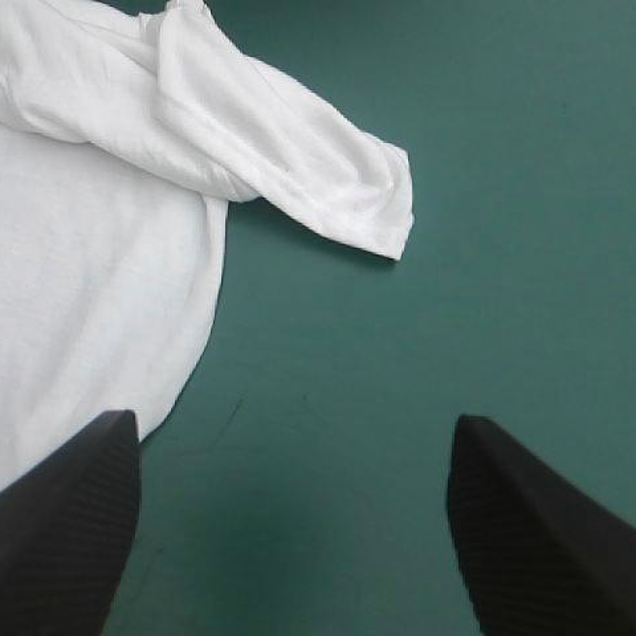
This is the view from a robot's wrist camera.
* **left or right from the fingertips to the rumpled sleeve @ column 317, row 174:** Right
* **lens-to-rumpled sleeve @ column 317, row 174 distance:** 37.5 centimeters
